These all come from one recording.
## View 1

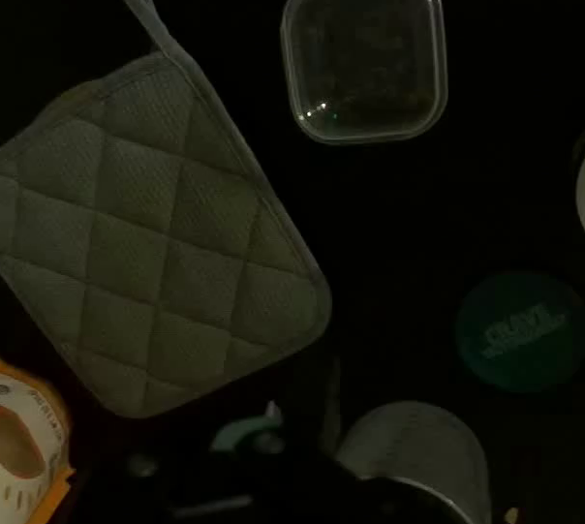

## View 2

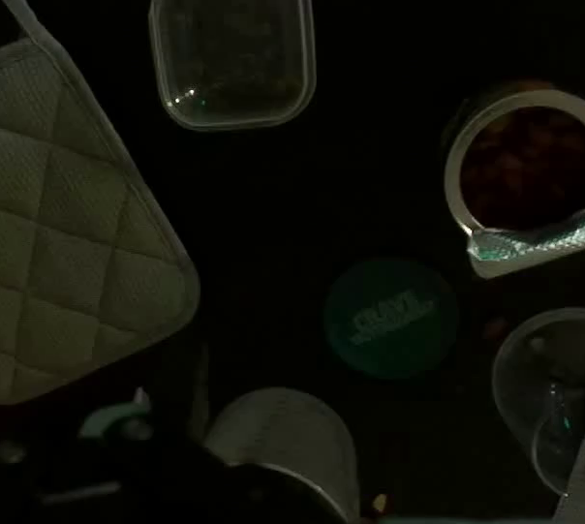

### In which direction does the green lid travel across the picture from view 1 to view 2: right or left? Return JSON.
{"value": "left"}

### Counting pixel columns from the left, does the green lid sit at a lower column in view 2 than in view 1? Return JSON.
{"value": "yes"}

